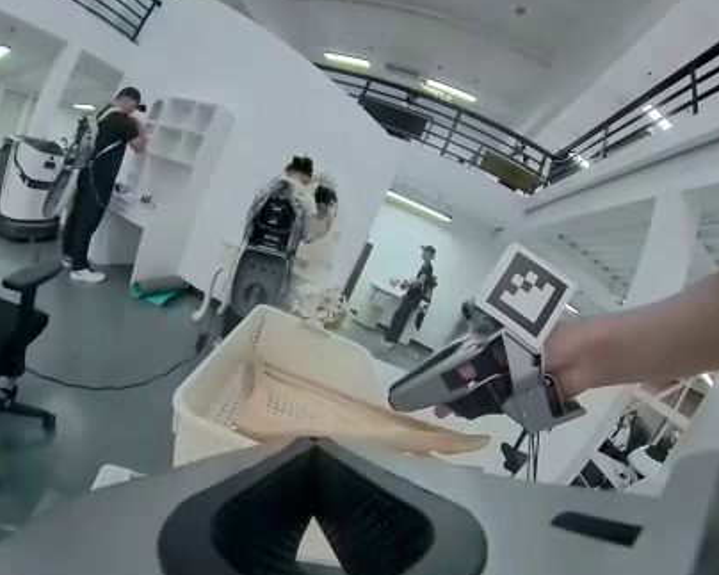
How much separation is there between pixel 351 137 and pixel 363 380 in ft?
7.590

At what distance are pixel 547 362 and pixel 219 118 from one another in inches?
117.81

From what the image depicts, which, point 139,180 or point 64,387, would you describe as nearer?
point 64,387

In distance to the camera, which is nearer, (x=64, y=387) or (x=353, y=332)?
(x=64, y=387)

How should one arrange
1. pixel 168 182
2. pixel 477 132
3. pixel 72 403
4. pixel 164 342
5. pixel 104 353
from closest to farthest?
pixel 72 403
pixel 104 353
pixel 164 342
pixel 168 182
pixel 477 132

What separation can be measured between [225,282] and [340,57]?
604.5 cm

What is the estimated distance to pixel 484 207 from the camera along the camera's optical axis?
3.644m

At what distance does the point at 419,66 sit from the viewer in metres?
4.829

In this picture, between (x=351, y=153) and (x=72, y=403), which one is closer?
(x=72, y=403)

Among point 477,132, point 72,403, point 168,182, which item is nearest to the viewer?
point 72,403

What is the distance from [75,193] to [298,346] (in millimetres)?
2511

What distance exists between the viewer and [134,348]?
1.337 metres

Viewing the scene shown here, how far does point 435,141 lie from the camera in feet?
12.538

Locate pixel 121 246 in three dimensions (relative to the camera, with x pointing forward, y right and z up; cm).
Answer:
(210.0, -238.8, 46.9)

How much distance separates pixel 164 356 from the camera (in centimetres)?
143.7

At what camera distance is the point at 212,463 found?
2.76 inches

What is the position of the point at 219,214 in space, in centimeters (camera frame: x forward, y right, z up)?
(237.6, -134.2, 74.1)

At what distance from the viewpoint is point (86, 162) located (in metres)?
1.346

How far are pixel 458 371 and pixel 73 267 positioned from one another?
2.808 m

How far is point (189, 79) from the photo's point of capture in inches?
87.45

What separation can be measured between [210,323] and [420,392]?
2291 millimetres

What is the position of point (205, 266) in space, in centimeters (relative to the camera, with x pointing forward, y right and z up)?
(241.3, -152.5, 23.4)

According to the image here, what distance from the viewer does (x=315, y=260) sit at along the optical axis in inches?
90.28
